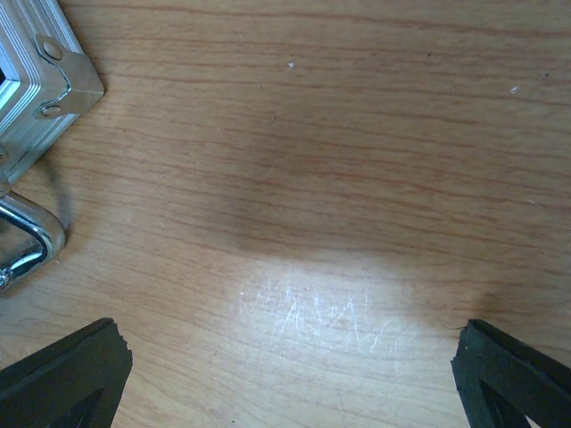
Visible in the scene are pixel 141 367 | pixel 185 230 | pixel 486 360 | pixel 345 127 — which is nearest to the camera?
pixel 486 360

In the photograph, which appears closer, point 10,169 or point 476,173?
point 476,173

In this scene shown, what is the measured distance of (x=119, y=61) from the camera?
126mm

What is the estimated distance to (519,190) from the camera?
88 millimetres

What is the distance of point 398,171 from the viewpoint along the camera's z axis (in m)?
0.098

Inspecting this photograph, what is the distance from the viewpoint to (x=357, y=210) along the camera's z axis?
0.105m

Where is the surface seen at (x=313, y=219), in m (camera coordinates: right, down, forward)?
(0.009, 0.002, 0.111)

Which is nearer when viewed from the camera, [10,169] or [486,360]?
[486,360]

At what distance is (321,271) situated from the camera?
11.3cm

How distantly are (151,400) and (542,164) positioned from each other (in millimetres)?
174

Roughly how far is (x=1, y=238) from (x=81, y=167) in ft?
0.236

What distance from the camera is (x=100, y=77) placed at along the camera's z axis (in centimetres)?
13.1

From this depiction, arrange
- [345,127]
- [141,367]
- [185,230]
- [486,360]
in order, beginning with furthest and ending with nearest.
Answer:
[141,367], [185,230], [345,127], [486,360]

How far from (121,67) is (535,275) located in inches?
5.82

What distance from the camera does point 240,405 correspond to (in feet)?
0.454

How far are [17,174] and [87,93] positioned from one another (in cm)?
6.2

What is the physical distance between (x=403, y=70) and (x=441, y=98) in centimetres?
1.2

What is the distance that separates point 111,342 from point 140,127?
0.255ft

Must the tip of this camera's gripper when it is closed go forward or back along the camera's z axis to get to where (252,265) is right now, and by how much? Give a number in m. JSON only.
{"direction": "forward", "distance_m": 0.027}

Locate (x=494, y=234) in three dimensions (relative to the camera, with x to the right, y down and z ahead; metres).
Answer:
(0.056, 0.006, 0.092)

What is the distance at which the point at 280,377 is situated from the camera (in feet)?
0.421

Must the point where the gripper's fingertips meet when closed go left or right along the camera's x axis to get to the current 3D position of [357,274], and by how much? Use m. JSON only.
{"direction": "right", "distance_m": 0.021}

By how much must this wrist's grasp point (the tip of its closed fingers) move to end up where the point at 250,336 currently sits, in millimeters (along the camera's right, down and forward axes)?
(-14, 12, 34)

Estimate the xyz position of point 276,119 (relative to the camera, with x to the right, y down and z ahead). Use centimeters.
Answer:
(-0.3, -2.9, 10.8)

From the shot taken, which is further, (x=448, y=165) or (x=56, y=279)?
(x=56, y=279)

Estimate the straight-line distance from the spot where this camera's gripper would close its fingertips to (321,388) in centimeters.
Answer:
4.1

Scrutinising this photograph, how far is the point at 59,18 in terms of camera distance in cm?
12.4
